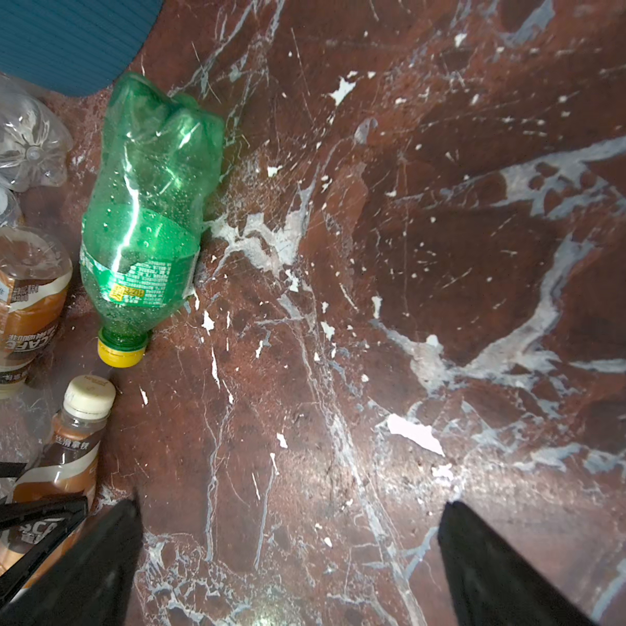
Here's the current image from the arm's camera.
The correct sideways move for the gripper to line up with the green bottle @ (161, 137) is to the left.
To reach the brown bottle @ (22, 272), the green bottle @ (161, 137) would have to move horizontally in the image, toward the left.
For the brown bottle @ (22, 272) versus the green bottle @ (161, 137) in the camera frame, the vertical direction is down.
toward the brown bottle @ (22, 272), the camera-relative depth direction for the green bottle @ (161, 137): farther
